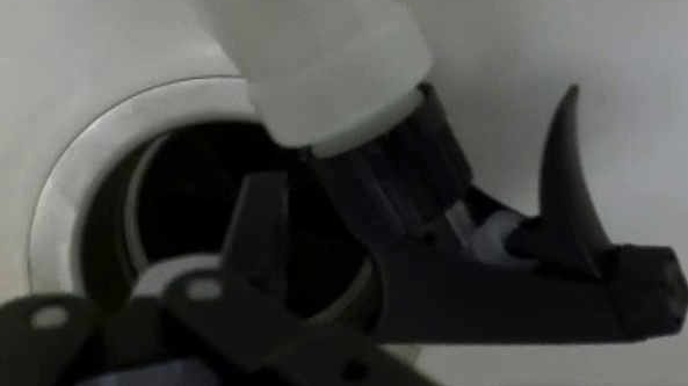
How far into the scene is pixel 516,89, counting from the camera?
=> 22.0 cm.
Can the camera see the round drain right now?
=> Yes.
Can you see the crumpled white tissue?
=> No.
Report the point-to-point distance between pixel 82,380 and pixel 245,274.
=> 3.0 cm.
